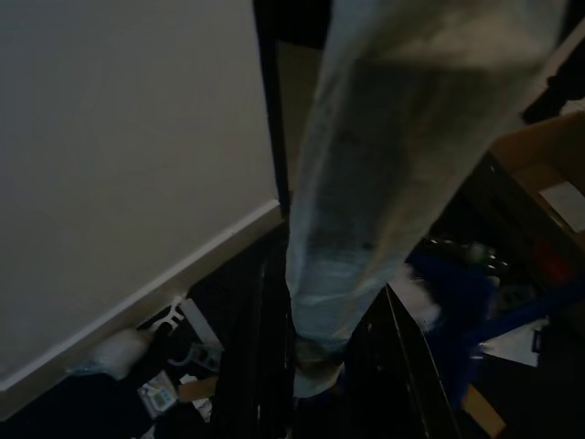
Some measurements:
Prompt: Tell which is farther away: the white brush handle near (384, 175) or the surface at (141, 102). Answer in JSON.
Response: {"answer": "surface at (141, 102)"}

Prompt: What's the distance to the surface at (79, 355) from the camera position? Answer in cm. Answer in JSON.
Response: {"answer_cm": 56.9}

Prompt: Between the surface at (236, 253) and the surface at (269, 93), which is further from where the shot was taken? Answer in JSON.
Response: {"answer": "surface at (236, 253)"}

